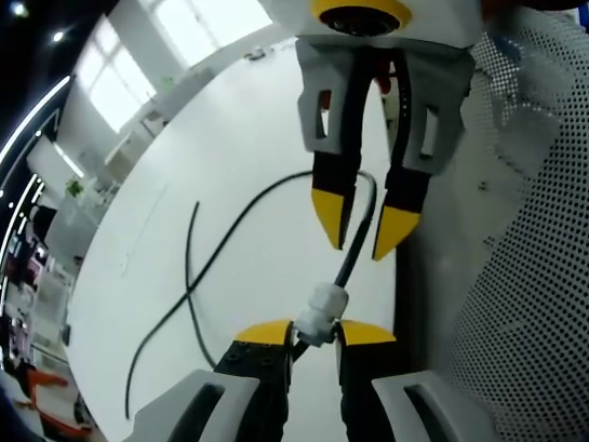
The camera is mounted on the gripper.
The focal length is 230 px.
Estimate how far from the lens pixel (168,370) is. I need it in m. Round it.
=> 0.25 m.
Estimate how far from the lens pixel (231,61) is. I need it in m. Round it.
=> 1.92 m.
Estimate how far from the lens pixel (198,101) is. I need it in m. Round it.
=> 1.12 m.
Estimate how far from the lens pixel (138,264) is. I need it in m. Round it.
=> 0.43 m.
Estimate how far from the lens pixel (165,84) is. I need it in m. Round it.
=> 2.13 m.
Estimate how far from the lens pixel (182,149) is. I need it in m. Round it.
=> 0.69 m.
